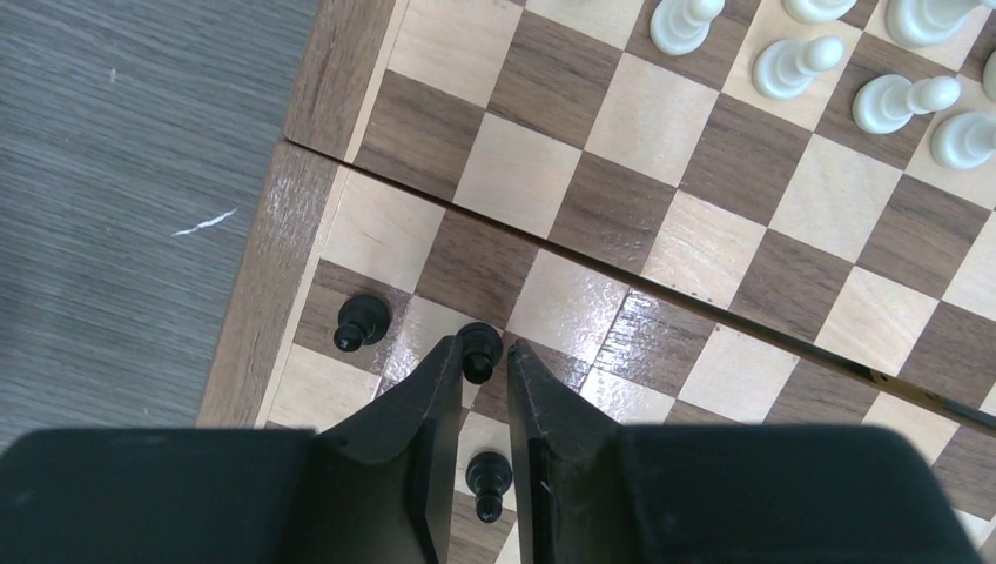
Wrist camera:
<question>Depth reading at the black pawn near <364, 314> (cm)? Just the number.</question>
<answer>15.1</answer>
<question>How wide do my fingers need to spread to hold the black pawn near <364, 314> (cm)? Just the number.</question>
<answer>1.5</answer>
